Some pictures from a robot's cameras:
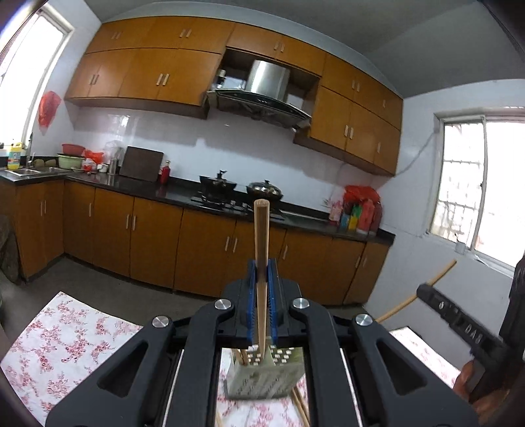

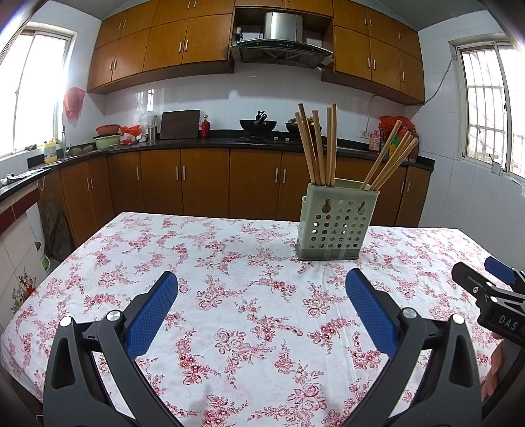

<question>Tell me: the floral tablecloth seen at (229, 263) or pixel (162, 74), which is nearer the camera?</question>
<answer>the floral tablecloth seen at (229, 263)</answer>
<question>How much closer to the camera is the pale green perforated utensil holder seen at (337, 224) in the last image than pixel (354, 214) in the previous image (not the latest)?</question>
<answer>1.70 metres</answer>
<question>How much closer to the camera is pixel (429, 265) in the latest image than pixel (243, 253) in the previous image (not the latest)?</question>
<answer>1.12 metres</answer>
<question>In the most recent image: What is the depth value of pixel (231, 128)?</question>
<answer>1.87 metres</answer>
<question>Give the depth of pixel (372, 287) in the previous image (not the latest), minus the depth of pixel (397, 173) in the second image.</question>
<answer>0.33 metres</answer>
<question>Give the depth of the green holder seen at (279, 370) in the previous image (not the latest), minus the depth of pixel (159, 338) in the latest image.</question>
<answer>0.07 metres</answer>
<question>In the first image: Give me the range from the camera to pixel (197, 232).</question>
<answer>1.36 metres</answer>
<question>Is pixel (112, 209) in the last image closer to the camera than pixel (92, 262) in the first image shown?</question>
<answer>no</answer>
